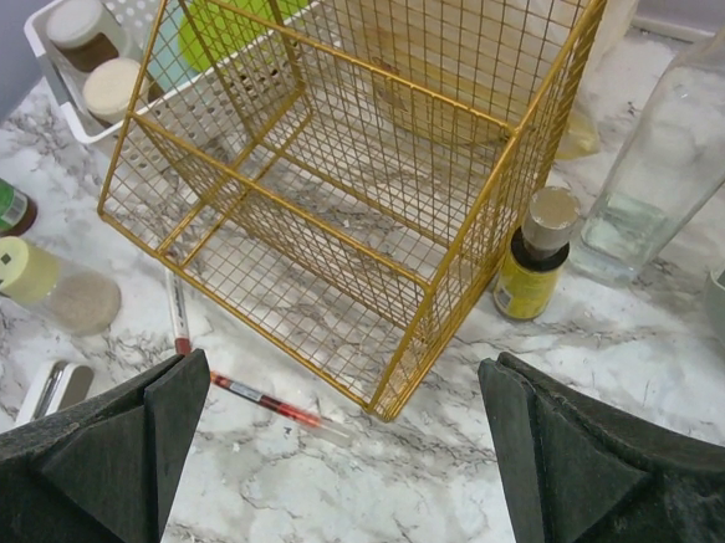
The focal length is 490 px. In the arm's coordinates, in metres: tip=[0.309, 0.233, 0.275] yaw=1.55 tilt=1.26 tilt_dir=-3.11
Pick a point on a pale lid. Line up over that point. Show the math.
Pale lid: pixel (18, 270)
Spot straight below the gripper: (410, 449)
Offset right in the image ≈ -0.289 m
Offset up in the image ≈ 0.128 m
Image right, in the arm's axes = (cos(yaw), sin(yaw)) = (cos(1.55), sin(1.55)) = (0.021, 1.000)
Image up, in the arm's axes = (-sin(yaw), cos(yaw)) = (-1.000, 0.021)
Move = offset right × image right + offset up × image up = -0.289 × (0.021, 1.000) + 0.128 × (-1.000, 0.021) = (-0.134, -0.286) m
Goal = tip + move = (0.309, 0.233) + (-0.134, -0.286) = (0.175, -0.053) m
Distance to move = √((-0.134)² + (-0.286)²) = 0.316 m
Lined up to begin with (within 0.02 m)? 0.316 ≥ 0.02, so no
